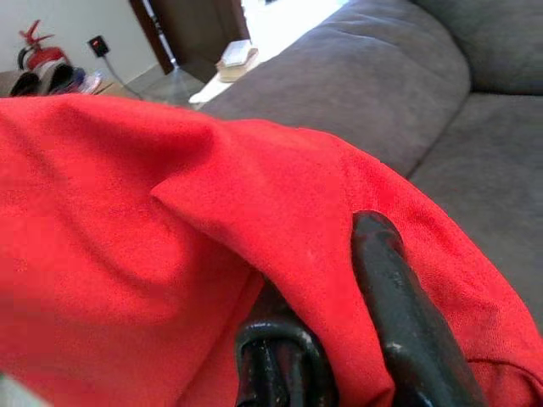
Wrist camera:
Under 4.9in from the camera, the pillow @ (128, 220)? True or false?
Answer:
True
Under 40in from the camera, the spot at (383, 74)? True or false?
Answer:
True
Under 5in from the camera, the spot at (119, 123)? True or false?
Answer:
True
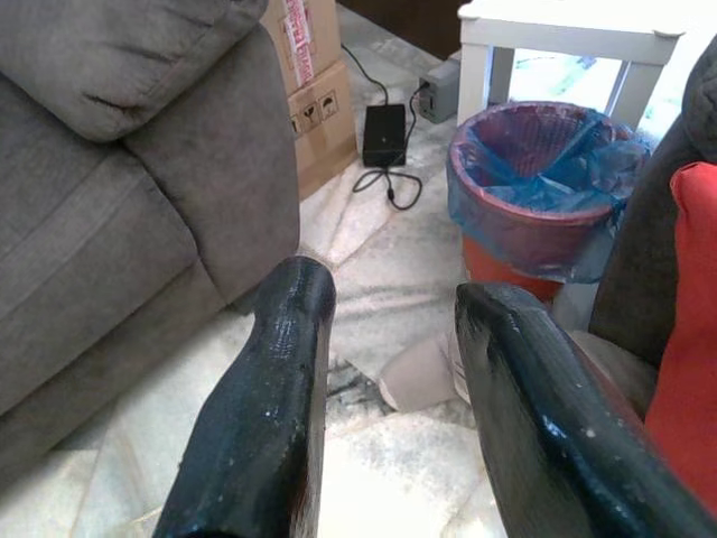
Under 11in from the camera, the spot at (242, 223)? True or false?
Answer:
False
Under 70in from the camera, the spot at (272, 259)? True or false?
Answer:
True
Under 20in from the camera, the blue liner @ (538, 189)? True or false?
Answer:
False
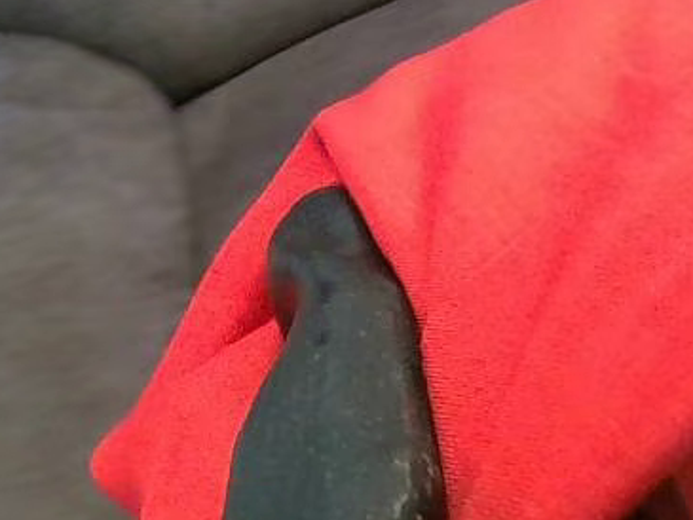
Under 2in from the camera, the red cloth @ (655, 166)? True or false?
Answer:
False
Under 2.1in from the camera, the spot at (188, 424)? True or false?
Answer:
False
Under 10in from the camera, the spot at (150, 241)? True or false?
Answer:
False
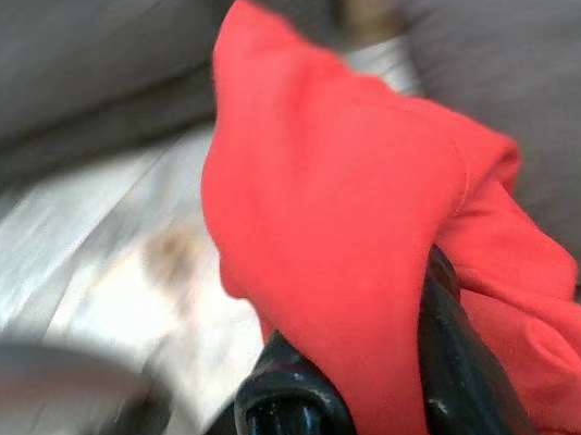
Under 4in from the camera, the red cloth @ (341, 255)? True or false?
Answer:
True
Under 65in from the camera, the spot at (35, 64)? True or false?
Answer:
True
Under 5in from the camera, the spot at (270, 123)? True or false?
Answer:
True
